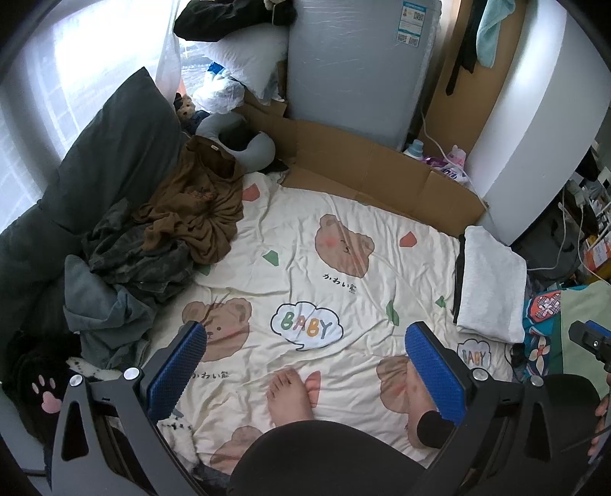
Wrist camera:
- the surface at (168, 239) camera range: 52.6 cm
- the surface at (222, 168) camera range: 68.9 cm
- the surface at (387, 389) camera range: 50.6 cm
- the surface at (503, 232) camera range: 64.3 cm
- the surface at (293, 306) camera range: 60.9 cm
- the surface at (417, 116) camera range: 79.8 cm
